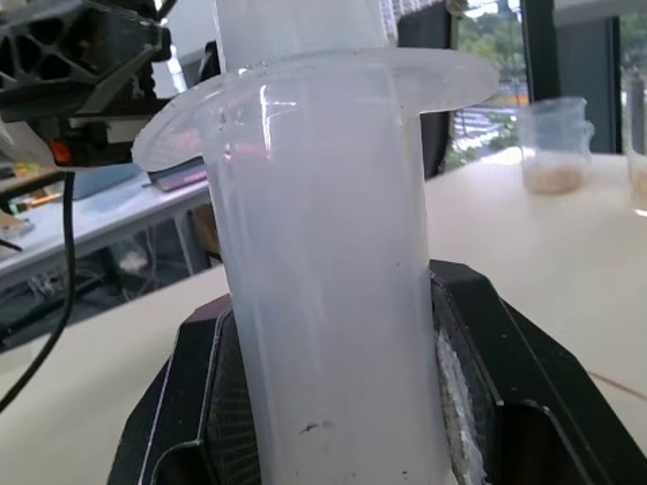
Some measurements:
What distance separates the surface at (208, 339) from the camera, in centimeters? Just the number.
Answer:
7.8
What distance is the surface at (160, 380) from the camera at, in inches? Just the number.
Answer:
2.8
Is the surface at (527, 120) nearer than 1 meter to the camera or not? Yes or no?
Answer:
yes
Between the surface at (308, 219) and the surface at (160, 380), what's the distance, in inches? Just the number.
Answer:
1.2
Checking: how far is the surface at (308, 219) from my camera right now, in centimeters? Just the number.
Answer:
7.6
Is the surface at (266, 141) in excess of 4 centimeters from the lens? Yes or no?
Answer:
yes
